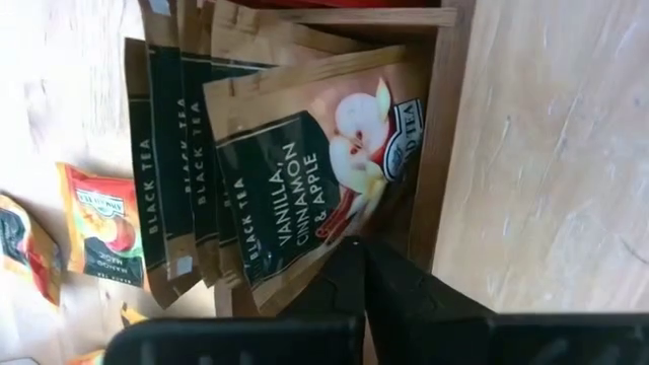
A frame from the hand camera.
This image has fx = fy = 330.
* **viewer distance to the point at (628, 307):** 13 centimetres
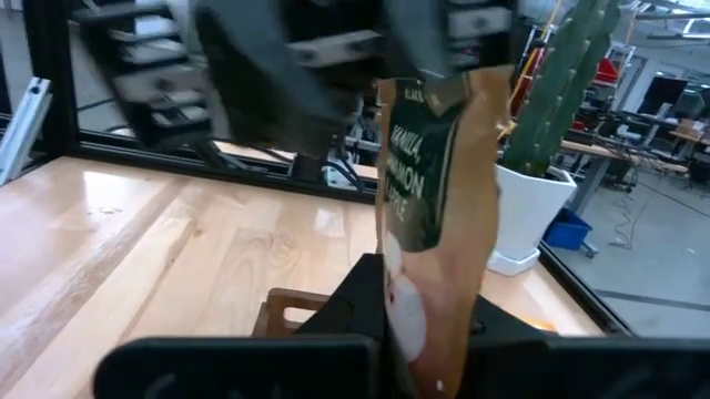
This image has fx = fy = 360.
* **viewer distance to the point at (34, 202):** 41 centimetres
